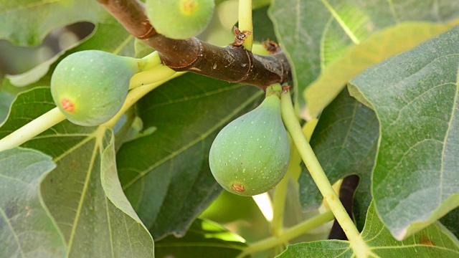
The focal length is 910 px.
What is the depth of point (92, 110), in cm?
40.9
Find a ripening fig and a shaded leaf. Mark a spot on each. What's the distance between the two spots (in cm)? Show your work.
Ripening fig: at (252, 150), depth ≈ 43.3 cm
Shaded leaf: at (416, 133), depth ≈ 41.9 cm
Offset in the image plane ≈ 7.6 cm
Depth offset = 43.3 - 41.9 = 1.4 cm
Distance = sqrt(offset in the image plane^2 + depth offset^2) = sqrt(7.6^2 + 1.4^2) = 7.7 cm
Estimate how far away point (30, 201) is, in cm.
47.6
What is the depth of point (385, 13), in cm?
39.5
